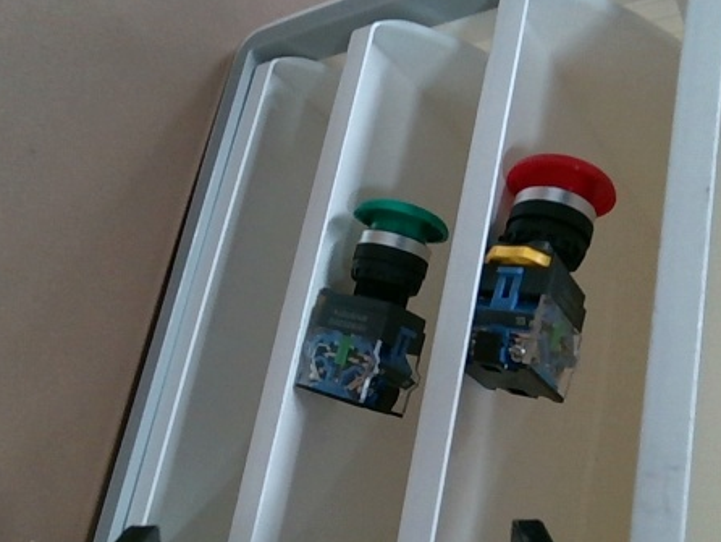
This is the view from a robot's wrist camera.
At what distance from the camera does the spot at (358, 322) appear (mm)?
Around 228 mm.

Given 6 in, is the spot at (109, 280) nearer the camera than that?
nope

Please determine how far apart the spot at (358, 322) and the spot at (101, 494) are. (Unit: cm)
Best guess: 14.2 cm.

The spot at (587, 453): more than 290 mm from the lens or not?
nope

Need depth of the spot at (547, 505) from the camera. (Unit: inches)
It's about 8.6 in away.

